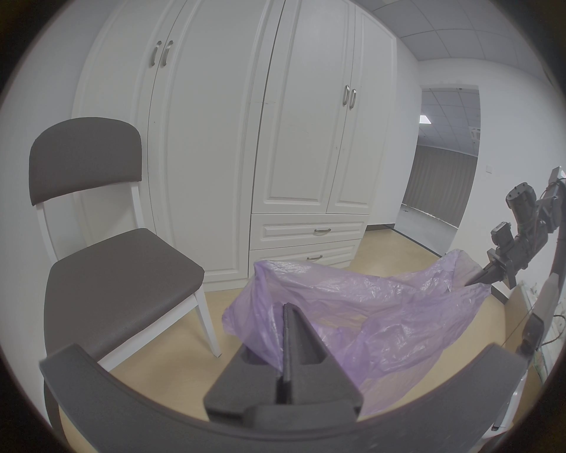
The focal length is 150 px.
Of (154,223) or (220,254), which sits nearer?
(154,223)

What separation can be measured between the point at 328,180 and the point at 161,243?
2.382 ft

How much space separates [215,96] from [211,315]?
89.9cm

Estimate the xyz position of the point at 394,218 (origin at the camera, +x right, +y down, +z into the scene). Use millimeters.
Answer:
(1835, -138, 2174)

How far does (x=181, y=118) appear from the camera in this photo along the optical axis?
38.8cm

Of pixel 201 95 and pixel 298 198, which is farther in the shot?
pixel 298 198

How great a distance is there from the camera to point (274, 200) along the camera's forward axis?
657 mm

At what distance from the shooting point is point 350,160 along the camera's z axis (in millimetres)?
718

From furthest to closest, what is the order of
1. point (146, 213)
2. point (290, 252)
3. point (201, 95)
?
point (290, 252) → point (146, 213) → point (201, 95)

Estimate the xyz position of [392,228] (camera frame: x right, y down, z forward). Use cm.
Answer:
(188.7, 2.3, 228.4)

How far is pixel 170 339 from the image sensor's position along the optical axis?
45.0 centimetres

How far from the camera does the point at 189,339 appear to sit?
48.0 centimetres

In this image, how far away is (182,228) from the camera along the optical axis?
0.55 meters

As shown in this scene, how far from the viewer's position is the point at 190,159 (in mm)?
462

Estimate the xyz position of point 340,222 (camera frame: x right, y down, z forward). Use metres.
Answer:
(0.337, -0.027, 0.870)

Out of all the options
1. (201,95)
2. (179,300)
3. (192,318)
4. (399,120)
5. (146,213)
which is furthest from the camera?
(399,120)

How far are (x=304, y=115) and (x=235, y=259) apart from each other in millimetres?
709

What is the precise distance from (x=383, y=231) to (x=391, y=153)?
116.6 cm

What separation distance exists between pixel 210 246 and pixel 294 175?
48.2 cm

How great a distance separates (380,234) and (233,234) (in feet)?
6.76

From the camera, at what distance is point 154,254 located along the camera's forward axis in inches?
12.27

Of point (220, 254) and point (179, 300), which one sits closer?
point (179, 300)

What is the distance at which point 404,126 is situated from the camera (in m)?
1.47
